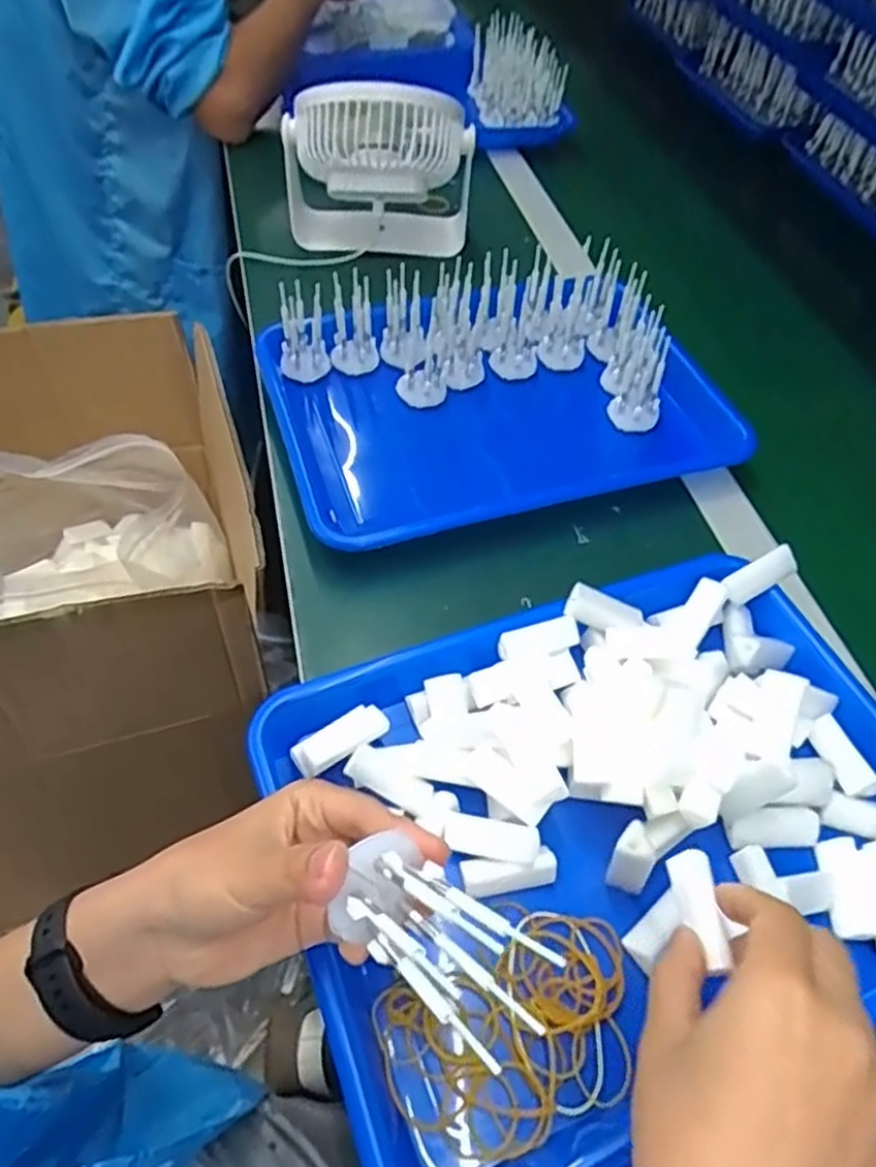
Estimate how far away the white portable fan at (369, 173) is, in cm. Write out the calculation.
Endpoints: (284, 168), (472, 168)
Real size ≈ 17.4 cm
Apparent size = 472 − 284 = 188 px
Focal length ≈ 750 px
Distance from the camera = focal length × real size ÷ apparent size = 750 × 17.4 ÷ 188 = 69.4 cm
